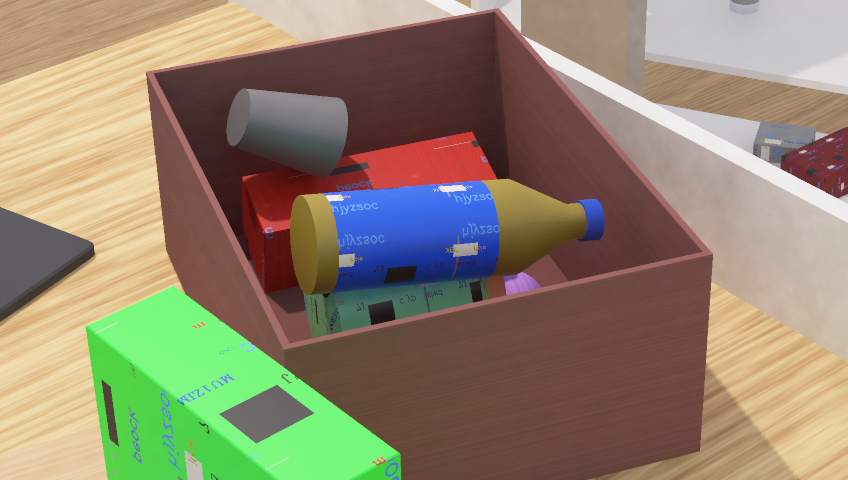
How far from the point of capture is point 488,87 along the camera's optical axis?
5.490 ft

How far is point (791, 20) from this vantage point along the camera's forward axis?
9.151 ft

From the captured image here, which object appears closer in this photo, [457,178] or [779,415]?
[779,415]

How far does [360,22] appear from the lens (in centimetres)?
187.7

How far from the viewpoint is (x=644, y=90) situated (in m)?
3.136

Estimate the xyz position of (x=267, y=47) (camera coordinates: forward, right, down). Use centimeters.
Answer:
(196.7, -15.6, -19.2)

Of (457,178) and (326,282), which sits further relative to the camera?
(457,178)

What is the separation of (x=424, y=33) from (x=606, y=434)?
1.359 ft

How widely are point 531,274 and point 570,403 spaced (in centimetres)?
27.0

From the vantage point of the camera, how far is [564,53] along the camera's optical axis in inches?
100.42

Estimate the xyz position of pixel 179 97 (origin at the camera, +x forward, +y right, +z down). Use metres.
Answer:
(1.579, -0.196, -0.114)

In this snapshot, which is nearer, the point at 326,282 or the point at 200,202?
the point at 326,282

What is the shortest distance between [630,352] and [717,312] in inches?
9.44

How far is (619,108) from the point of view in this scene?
161.4 cm

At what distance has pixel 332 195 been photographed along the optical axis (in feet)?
4.434

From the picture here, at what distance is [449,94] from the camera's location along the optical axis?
1664 mm

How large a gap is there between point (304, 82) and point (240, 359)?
597 mm
